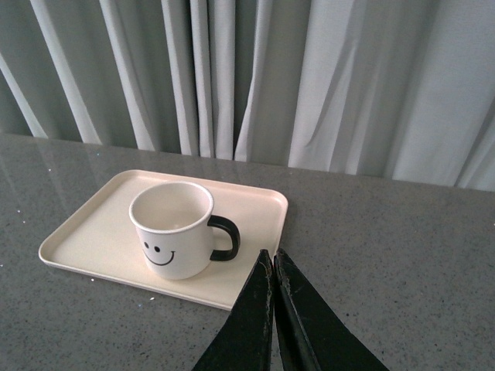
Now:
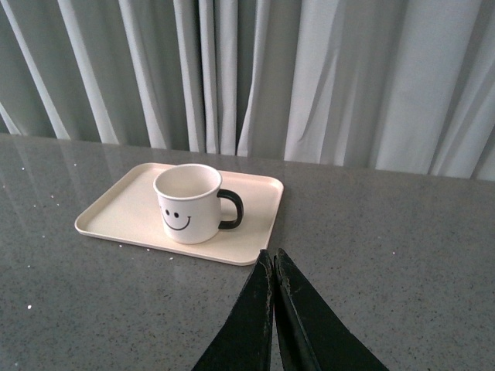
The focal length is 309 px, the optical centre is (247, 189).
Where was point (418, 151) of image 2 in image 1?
[445, 161]
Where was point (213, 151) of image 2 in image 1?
[208, 155]
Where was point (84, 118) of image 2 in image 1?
[63, 115]
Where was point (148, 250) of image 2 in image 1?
[125, 286]
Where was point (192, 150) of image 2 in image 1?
[183, 153]
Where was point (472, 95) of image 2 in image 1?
out of view
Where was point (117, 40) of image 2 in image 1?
[95, 26]
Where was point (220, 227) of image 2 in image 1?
[212, 258]
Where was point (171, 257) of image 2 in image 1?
[152, 297]
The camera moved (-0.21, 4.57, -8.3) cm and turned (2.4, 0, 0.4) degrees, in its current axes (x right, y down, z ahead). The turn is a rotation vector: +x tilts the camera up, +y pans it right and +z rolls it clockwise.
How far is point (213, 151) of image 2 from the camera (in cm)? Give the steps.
Match in image 1: (208, 155)
Lens distortion: small
Without the rotation = (208, 155) rotated by (-2.4, 0, -0.4) degrees = (208, 168)
Disparity in y = 168 - 151 = 17 px
Pixels from centre = 168 - 189 = -21 px
Depth = (focal length · move down - pixels from centre · move ahead) / disparity = (309 · 4.57 - (-21) · (-8.3)) / 17 = (1412.13 - 174.3) / 17 = 1237.83 / 17 = 72.8 cm
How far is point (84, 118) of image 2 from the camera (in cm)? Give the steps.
Match in image 1: (63, 115)
Lens distortion: small
Without the rotation = (63, 115) rotated by (-2.4, 0, -0.4) degrees = (64, 130)
Disparity in x = 64 - 84 = -20 px
Pixels from centre = 64 - 247 = -183 px
Depth = (focal length · move right - pixels from centre · move ahead) / disparity = (309 · (-0.21) - (-183) · (-8.3)) / (-20) = (-64.89 - 1518.9) / (-20) = -1583.79 / (-20) = 79.2 cm
